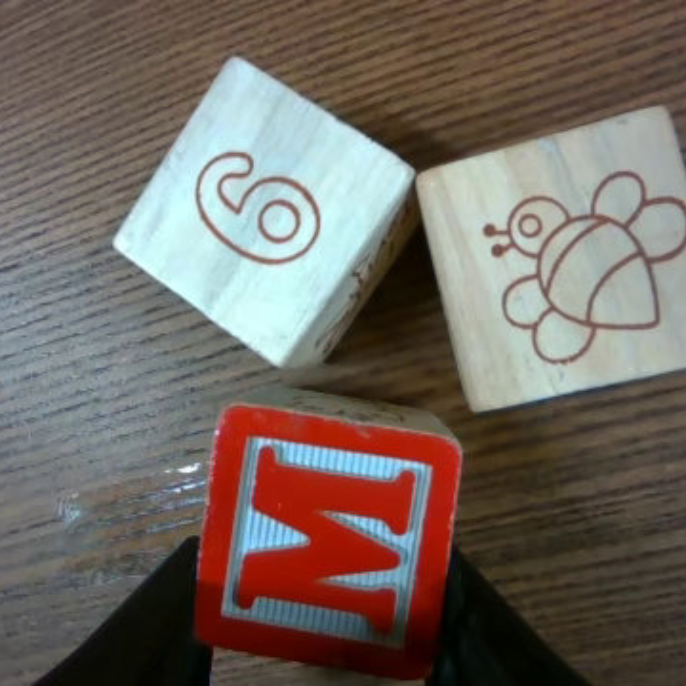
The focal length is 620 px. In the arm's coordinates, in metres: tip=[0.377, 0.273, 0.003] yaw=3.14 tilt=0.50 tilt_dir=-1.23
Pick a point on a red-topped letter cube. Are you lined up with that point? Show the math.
Red-topped letter cube: at (334, 467)
Going straight down, the gripper lands at: (316, 568)
Gap right in the image: about 0.006 m
Gap up in the image: about 0.019 m
Image right, in the arm's axes = (cos(yaw), sin(yaw)) = (cos(3.14), sin(3.14)) = (-1.000, 0.002)
Image up, in the arm's axes = (-sin(yaw), cos(yaw)) = (-0.002, -1.000)
Move = gap right * image right + gap up * image up = 0.006 * (-1.000, 0.002) + 0.019 * (-0.002, -1.000) = (-0.006, -0.019) m
New position = tip + move = (0.377, 0.273) + (-0.006, -0.019) = (0.371, 0.254) m
Length of the move = sqrt((-0.006)^2 + (-0.019)^2) = 0.01992 m
Lined up (within 0.02 m)? 0.01992 < 0.02, so yes
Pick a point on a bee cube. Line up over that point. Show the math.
Bee cube: at (563, 225)
Going straight down, the gripper lands at: (316, 568)
Gap right in the image: about 0.033 m
Gap up in the image: about 0.048 m
Image right, in the arm's axes = (cos(yaw), sin(yaw)) = (cos(3.14), sin(3.14)) = (-1.000, 0.002)
Image up, in the arm's axes = (-sin(yaw), cos(yaw)) = (-0.002, -1.000)
Move = gap right * image right + gap up * image up = 0.033 * (-1.000, 0.002) + 0.048 * (-0.002, -1.000) = (-0.033, -0.048) m
New position = tip + move = (0.377, 0.273) + (-0.033, -0.048) = (0.344, 0.225) m
Length of the move = sqrt((-0.033)^2 + (-0.048)^2) = 0.058 m
Lined up before moving (within 0.02 m)? 0.058 >= 0.02, so no
